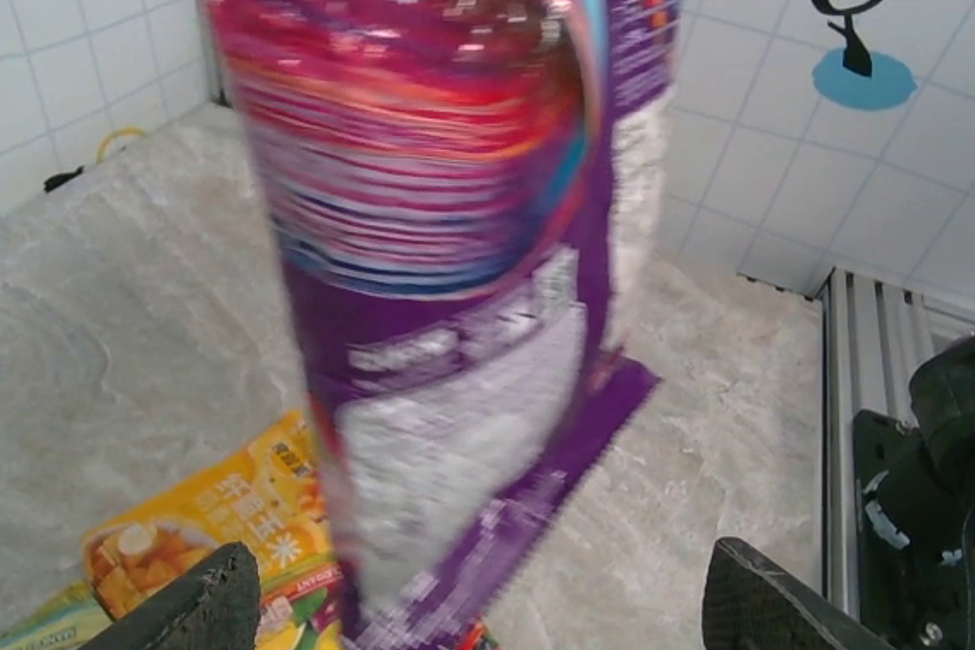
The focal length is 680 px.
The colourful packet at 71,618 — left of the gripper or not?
Yes.
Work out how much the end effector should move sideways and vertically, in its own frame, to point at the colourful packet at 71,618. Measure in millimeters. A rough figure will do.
Left: 205mm; down: 204mm.
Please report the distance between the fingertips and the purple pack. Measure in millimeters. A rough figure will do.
69mm.
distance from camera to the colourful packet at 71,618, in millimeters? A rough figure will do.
336mm.
